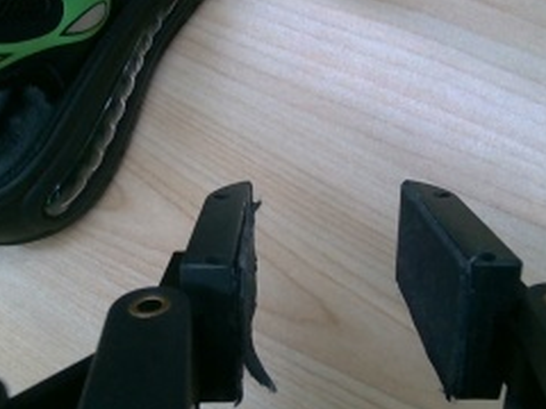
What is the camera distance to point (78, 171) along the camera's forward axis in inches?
6.03

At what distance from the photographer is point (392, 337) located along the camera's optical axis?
152mm

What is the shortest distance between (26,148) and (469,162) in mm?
135

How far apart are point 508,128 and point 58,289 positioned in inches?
6.20

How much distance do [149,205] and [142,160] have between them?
16 millimetres

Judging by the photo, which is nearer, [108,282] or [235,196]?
[235,196]

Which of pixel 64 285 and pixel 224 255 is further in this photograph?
pixel 64 285

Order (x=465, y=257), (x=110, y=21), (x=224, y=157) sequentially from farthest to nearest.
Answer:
1. (x=224, y=157)
2. (x=110, y=21)
3. (x=465, y=257)

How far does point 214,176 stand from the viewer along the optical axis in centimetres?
16.7

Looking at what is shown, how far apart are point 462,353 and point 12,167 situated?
12.6 centimetres

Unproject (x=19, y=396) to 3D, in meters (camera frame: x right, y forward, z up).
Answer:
(-0.031, 0.062, -0.024)

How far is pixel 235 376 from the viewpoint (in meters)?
0.077

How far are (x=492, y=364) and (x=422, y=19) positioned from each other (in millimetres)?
130

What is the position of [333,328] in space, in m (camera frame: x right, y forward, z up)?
(0.019, 0.154, -0.038)

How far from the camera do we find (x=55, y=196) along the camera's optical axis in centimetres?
15.1

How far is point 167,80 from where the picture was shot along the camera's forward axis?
17.5cm

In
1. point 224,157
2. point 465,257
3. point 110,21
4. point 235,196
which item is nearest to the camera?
point 465,257

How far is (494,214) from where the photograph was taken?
154 mm

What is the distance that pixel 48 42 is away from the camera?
0.424 feet

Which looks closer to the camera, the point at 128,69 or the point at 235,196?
the point at 235,196

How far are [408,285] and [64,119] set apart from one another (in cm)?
10.7

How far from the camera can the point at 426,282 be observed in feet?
0.282

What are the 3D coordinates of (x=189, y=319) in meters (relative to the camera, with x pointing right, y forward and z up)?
(-0.011, 0.068, -0.015)
